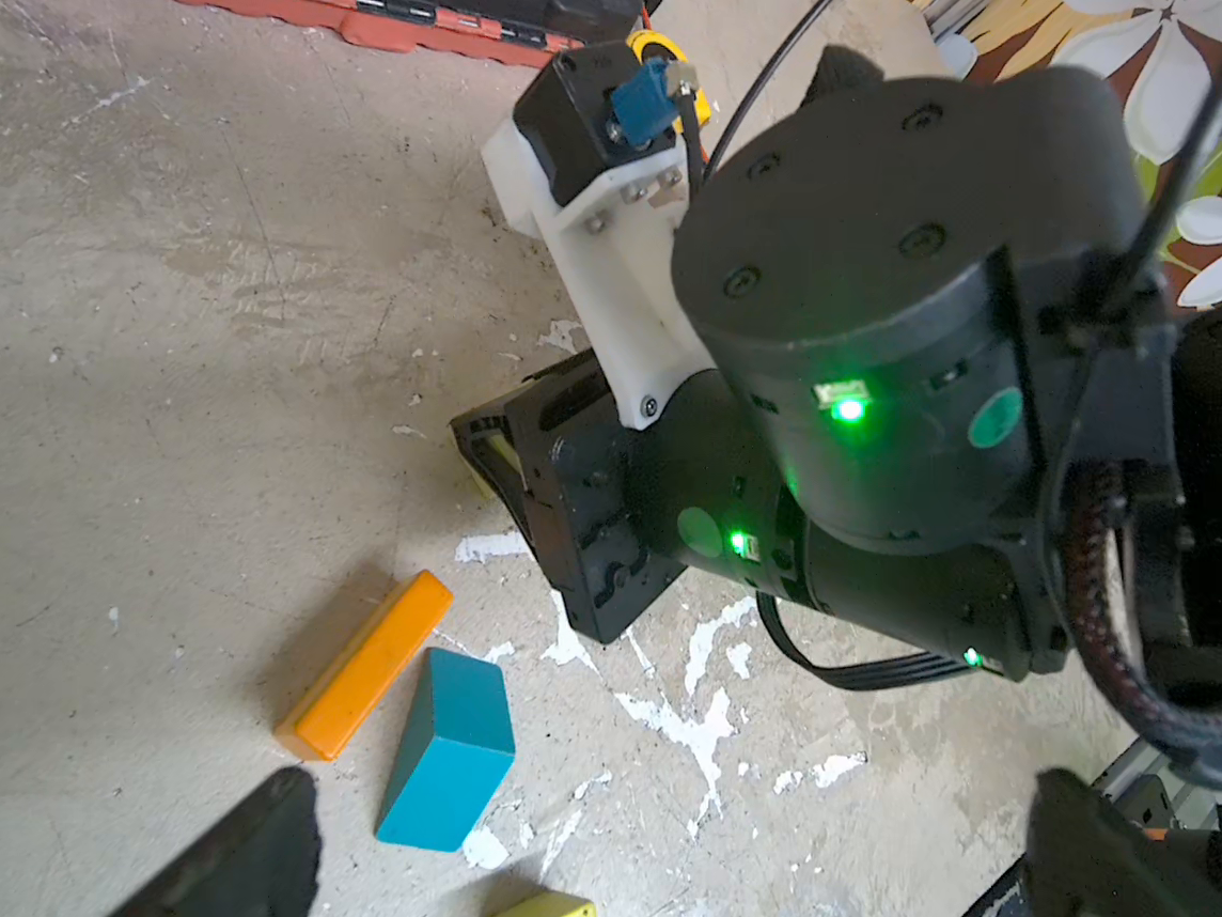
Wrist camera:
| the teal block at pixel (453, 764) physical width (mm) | 37 |
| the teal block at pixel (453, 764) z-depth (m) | 0.23 |
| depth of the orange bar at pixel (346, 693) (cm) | 21 |
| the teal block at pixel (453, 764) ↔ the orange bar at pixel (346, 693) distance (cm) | 4 |
